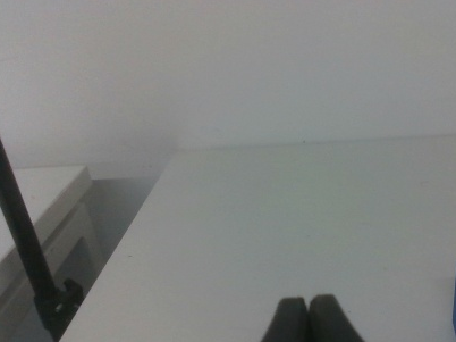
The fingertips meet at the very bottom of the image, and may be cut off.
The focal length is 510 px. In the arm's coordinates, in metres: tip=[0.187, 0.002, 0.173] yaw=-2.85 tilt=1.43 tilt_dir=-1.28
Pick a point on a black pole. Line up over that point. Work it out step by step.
Black pole: at (51, 299)
Going straight down, the gripper lands: below the image
Error right in the image ≈ -0.236 m
Error up in the image ≈ 0.278 m
Image right, in the arm's axes = (cos(yaw), sin(yaw)) = (cos(-2.85), sin(-2.85)) = (-0.958, -0.287)
Image up, in the arm's axes = (-sin(yaw), cos(yaw)) = (0.287, -0.958)
Move = error right × image right + error up × image up = -0.236 × (-0.958, -0.287) + 0.278 × (0.287, -0.958) = (0.306, -0.199) m
Goal = tip + move = (0.187, 0.002) + (0.306, -0.199) = (0.493, -0.197) m
Distance to move = √(0.306² + (-0.199)²) = 0.365 m
Already lined up (within 0.02 m)? 0.365 ≥ 0.02, so no
